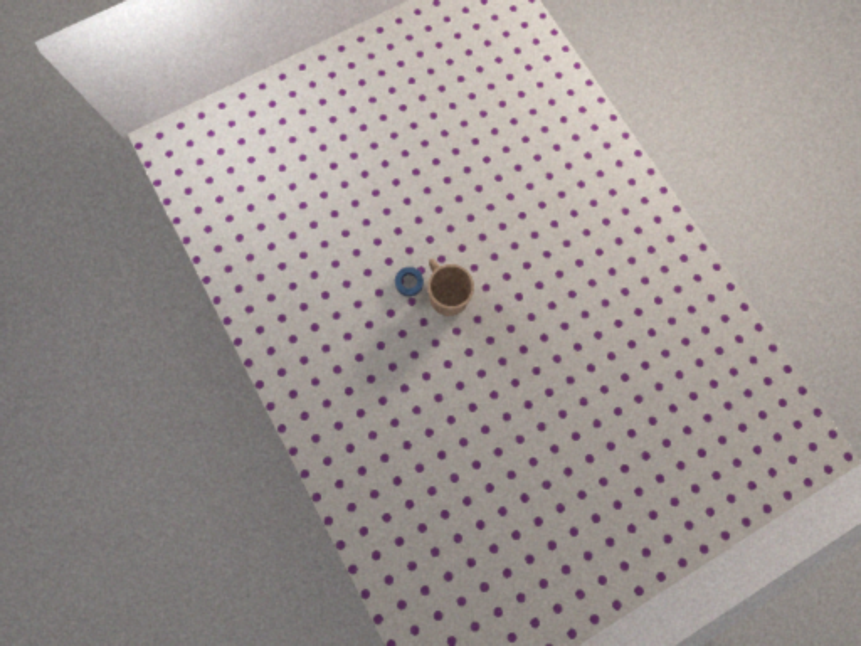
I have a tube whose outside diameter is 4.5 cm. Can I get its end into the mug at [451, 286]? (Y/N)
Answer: Y.
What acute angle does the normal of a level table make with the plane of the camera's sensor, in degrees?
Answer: 78
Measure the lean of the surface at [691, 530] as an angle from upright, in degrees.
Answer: 90
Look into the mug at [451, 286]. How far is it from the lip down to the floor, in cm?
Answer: 7.6
